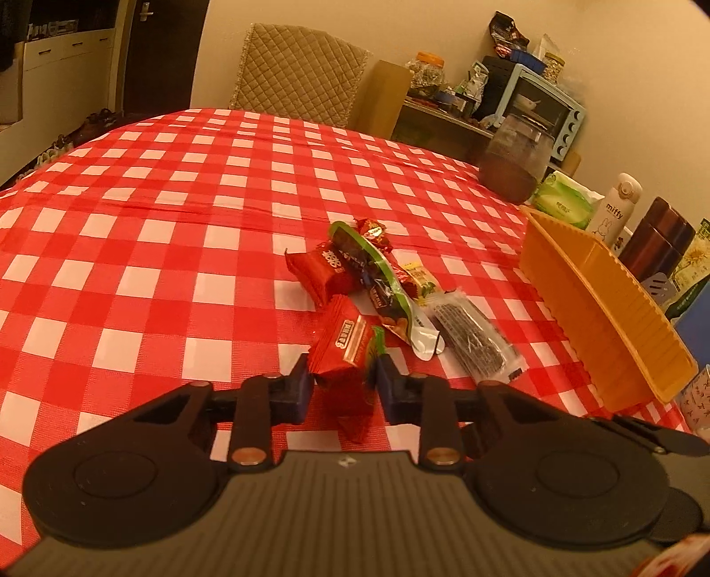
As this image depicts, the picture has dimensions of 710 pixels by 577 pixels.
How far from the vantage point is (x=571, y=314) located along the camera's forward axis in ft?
0.902

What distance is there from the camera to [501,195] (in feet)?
1.864

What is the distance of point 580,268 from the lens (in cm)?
41.0

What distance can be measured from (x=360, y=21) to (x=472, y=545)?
1453mm

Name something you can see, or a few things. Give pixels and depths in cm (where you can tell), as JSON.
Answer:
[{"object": "dark glass jar", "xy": [515, 164]}, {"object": "brown flask", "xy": [657, 244]}, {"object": "green tissue pack", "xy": [566, 202], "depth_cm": 58.1}, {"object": "white miffy bottle", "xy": [617, 209], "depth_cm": 45.1}, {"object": "red snack packet", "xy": [344, 351], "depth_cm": 13.4}]

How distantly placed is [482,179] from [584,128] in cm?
105.7

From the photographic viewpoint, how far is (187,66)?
6.994ft

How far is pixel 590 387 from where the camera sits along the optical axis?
0.238m

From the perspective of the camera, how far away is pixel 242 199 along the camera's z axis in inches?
11.67

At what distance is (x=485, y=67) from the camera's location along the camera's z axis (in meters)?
1.073

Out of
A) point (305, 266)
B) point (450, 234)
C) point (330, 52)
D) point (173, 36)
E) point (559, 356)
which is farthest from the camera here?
point (173, 36)

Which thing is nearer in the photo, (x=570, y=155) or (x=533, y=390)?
(x=533, y=390)

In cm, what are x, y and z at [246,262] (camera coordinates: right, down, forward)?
(-7.3, -1.3, 23.6)

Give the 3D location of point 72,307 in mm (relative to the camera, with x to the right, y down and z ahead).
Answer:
(-172, 17, 156)

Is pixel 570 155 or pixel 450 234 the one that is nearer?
pixel 450 234

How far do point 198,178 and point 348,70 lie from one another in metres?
0.931

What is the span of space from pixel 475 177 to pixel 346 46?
0.721m

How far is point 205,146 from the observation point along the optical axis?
37.2cm
